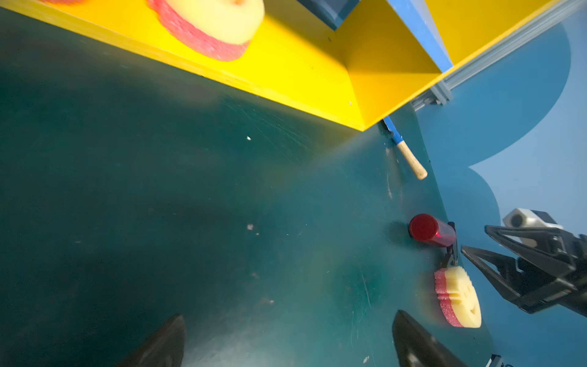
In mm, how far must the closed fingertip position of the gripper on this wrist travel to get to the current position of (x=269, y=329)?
86

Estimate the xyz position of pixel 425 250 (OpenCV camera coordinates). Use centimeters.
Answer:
(27.0, 8.5, 40.6)

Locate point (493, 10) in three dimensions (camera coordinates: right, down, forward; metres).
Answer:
(0.237, -0.211, 0.240)

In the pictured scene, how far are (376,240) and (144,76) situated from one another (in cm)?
31.6

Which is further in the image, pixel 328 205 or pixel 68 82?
pixel 328 205

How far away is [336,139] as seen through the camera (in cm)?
31.5

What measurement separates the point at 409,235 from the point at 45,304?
440mm

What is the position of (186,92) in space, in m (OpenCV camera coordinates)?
(-0.090, -0.091, 0.180)

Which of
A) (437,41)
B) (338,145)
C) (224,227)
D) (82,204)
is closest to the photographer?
(82,204)

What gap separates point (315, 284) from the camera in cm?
20.9

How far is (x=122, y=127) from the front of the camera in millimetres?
142

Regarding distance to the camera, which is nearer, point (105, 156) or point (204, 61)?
point (105, 156)

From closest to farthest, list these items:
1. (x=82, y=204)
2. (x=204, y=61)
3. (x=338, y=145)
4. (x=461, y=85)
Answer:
(x=82, y=204) < (x=204, y=61) < (x=338, y=145) < (x=461, y=85)

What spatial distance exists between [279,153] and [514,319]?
0.70 metres

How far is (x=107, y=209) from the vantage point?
125 millimetres

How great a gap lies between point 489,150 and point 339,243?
0.60 m

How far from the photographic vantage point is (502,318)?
51.6 cm

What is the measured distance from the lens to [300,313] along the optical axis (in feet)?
0.62

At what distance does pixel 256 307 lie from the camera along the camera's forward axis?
16.5 centimetres

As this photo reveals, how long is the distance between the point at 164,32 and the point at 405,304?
41.0 centimetres

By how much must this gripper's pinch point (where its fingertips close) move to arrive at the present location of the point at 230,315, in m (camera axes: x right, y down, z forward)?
(-0.042, 0.026, 0.058)

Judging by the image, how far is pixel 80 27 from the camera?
13.9cm

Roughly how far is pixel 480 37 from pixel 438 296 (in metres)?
0.38

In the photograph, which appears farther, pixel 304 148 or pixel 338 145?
pixel 338 145

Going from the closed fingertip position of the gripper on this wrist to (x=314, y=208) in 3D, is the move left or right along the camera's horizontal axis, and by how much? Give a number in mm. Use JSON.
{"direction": "right", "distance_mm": 31}

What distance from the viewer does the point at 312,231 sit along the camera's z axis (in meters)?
0.23

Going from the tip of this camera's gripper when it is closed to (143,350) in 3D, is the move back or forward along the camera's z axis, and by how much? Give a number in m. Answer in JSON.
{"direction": "back", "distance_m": 0.023}
